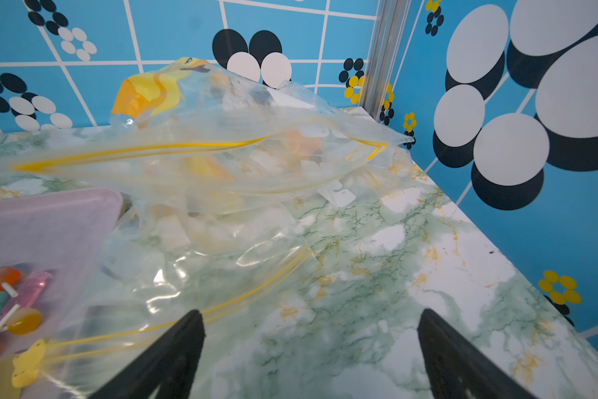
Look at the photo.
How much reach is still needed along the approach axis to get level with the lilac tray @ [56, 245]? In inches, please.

3.6 inches.

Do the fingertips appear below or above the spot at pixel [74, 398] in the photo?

Above.

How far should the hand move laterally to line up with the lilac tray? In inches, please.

Left by 8.6 inches.

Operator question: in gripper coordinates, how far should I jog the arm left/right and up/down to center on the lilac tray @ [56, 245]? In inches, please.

Left by 8.6 inches and down by 1.4 inches.

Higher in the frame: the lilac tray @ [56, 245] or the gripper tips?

The lilac tray @ [56, 245].

